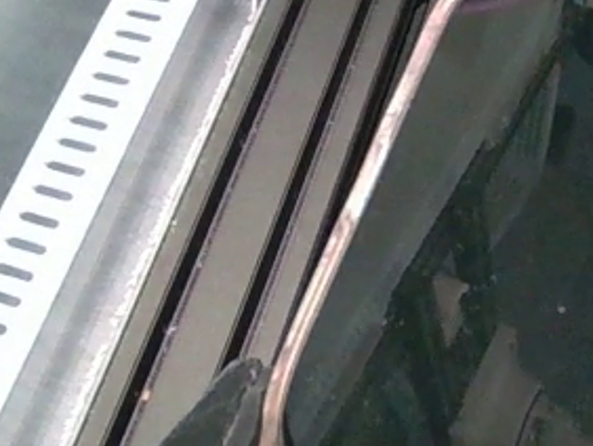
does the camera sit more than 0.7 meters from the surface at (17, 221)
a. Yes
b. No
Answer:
b
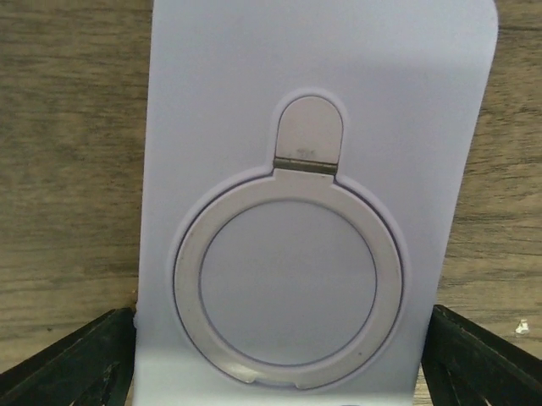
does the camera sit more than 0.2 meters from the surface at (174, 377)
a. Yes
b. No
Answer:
b
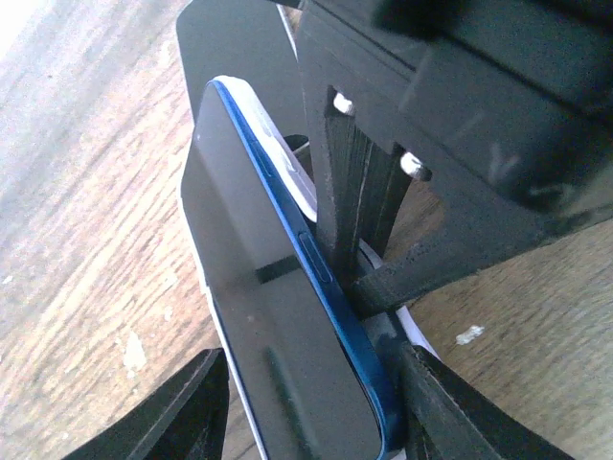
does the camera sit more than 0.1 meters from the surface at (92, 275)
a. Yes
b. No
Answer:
a
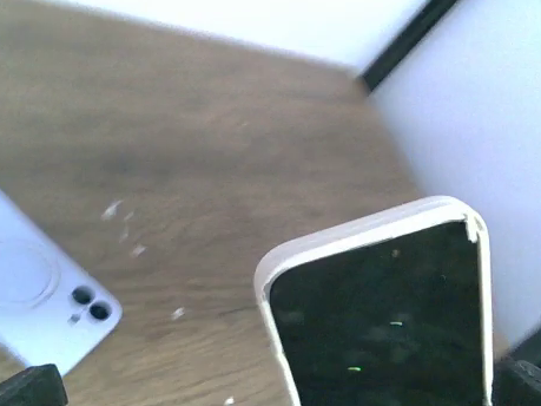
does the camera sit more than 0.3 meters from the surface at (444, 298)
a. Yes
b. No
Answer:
b
